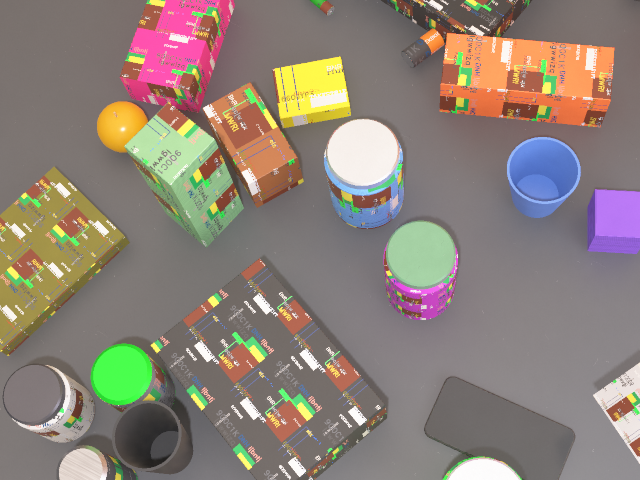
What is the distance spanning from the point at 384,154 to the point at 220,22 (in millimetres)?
334

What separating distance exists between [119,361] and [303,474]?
0.227 m

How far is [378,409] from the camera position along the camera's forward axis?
1.091m

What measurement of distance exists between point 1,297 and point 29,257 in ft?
0.189

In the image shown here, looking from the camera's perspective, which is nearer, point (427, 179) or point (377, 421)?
point (377, 421)

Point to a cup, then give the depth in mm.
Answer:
[151, 439], 1174 mm

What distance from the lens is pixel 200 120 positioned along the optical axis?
4.329 feet

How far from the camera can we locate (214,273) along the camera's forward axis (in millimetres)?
1248

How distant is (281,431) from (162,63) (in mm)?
486

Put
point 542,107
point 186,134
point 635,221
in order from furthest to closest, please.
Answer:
point 542,107, point 635,221, point 186,134

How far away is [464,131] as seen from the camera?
1.283 m

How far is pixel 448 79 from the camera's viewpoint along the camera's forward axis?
122.7cm

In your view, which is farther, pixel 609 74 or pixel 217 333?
pixel 609 74

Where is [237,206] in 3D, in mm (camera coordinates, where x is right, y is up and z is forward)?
(-100, 41, 1253)

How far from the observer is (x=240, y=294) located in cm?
114.7

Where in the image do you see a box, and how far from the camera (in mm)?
(270, 379), 1112 mm

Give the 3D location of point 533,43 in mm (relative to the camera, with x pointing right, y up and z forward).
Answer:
(255, 234, 1233)

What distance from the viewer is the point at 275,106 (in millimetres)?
1317

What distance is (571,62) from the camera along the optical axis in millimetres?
1220
